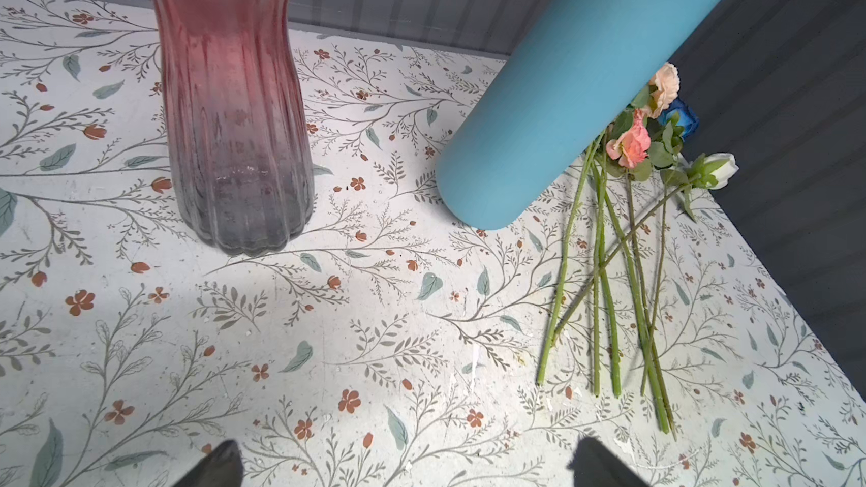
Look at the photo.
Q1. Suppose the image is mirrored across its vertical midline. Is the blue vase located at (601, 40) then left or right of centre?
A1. Left.

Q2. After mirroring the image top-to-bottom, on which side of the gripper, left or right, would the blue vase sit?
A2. Right.

